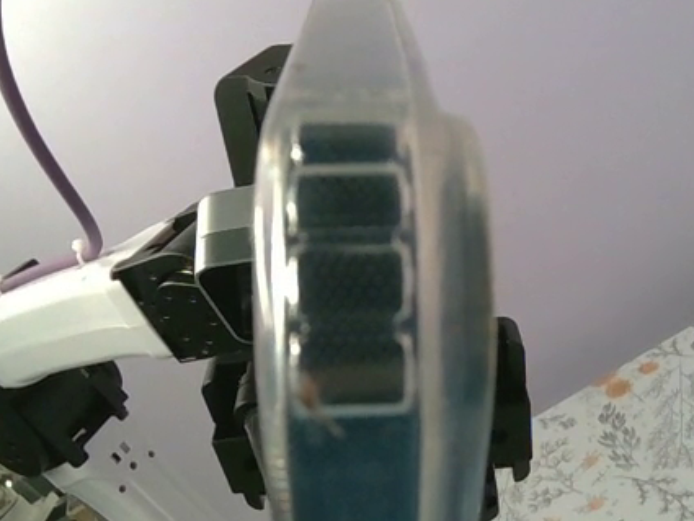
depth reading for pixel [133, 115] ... 74.8 cm.
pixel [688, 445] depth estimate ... 61.9 cm.
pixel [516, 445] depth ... 23.6 cm.
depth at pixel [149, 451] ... 52.2 cm.
